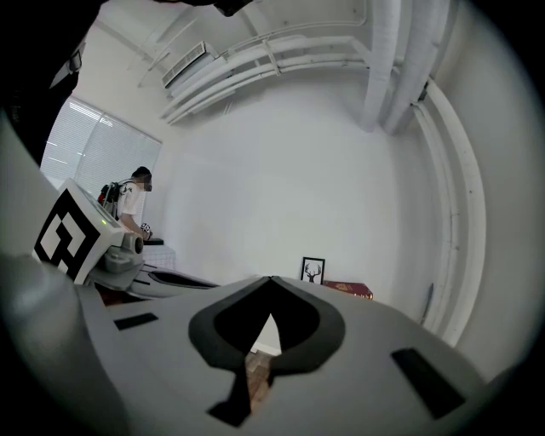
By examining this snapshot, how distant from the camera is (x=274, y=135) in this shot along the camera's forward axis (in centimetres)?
111.4

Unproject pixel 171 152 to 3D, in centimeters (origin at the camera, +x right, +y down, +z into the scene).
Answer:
(-173.9, -105.0, 174.7)

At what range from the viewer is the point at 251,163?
1.155m

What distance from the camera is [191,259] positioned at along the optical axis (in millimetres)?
1265

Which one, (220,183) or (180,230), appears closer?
(220,183)

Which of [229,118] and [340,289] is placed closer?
[340,289]

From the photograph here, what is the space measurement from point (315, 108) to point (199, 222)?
1670 mm

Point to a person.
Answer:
(131,202)

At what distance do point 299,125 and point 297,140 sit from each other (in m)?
0.173

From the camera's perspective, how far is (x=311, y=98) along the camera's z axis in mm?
1039

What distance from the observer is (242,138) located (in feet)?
4.141

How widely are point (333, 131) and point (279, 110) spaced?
643 mm

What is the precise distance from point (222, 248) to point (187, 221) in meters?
0.647

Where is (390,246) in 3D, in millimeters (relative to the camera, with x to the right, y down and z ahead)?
(777, 216, 662)

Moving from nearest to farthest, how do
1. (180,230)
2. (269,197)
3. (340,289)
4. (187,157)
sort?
(340,289) → (269,197) → (180,230) → (187,157)

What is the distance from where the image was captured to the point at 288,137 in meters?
1.058

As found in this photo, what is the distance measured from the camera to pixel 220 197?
1225mm

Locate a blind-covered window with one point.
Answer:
[93, 150]

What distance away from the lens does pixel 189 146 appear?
1.682 meters
